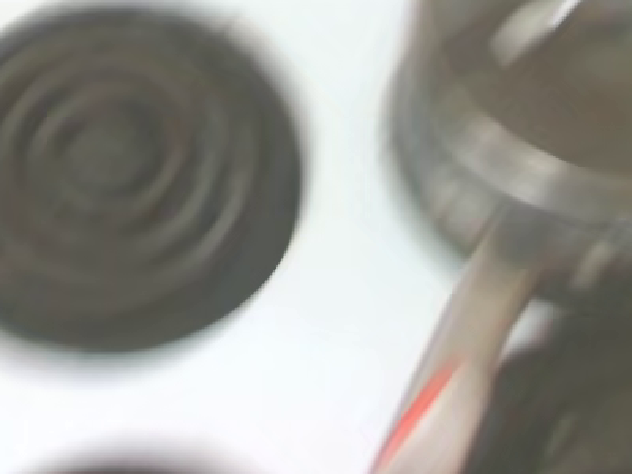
Along the camera's viewing axis, the spot at (313,139) is 469 mm out.
In camera coordinates, the spot at (84,56) has a depth of 467 mm.
The spot at (433,191) lies at roughly 423 mm from the camera.
